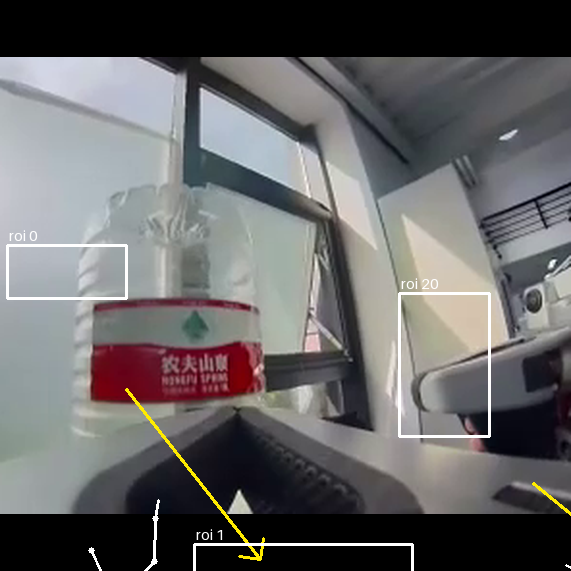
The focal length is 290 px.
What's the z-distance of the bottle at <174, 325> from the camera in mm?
262
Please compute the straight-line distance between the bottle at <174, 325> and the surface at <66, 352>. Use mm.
590
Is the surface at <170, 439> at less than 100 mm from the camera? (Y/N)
Y
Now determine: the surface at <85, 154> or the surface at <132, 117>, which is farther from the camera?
surface at <132, 117>
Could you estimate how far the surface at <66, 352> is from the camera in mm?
615
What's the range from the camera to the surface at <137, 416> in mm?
231
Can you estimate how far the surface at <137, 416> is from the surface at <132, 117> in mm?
1121
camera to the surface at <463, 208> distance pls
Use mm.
1177
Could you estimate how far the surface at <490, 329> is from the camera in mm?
1072
